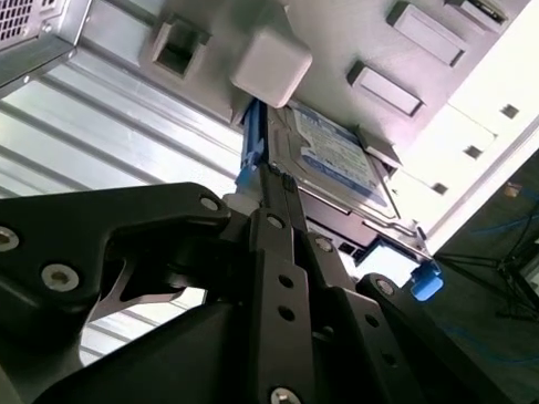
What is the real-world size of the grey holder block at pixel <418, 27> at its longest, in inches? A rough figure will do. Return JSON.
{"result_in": 2}
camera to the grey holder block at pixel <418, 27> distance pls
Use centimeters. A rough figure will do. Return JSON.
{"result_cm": 30}
